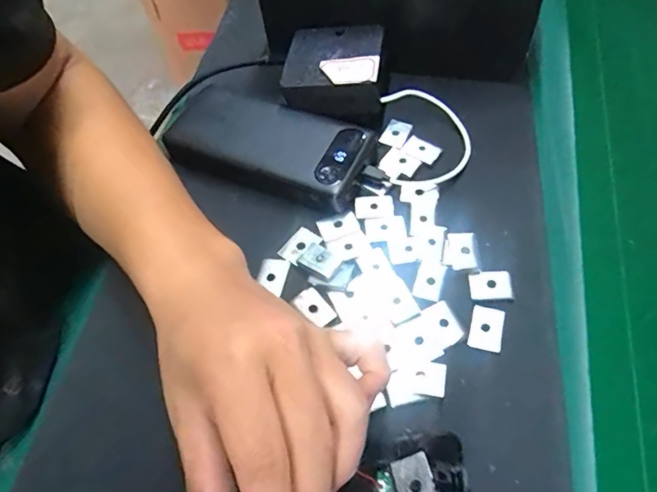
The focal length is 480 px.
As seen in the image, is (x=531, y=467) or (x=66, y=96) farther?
(x=66, y=96)

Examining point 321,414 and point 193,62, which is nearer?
point 321,414

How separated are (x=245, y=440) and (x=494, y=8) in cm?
37.0

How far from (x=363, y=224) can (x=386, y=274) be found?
0.04 metres

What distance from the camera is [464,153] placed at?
1.274 ft

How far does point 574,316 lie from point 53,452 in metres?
0.33

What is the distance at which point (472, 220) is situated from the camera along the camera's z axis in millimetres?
352

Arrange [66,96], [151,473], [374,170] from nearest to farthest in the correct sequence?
[151,473] < [66,96] < [374,170]

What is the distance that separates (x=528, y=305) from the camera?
0.31 m

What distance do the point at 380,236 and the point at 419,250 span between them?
0.03m

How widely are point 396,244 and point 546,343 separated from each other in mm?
118

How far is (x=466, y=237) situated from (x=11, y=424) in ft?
0.99

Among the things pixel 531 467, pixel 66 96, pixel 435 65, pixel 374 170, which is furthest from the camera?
pixel 435 65

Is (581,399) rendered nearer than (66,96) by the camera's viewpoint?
Yes

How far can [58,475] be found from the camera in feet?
0.95

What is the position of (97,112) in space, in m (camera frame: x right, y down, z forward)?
(-0.145, -0.085, 0.321)

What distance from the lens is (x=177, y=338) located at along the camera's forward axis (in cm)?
22.9

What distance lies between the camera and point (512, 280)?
0.32 metres

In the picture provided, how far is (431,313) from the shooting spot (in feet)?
1.02

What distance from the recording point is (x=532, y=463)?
10.20 inches

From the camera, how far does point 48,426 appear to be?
30.6cm

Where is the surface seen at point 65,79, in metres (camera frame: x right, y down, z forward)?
(-0.168, -0.107, 0.326)

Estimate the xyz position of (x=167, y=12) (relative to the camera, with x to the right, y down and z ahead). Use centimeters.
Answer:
(-37.3, -54.7, 117.0)
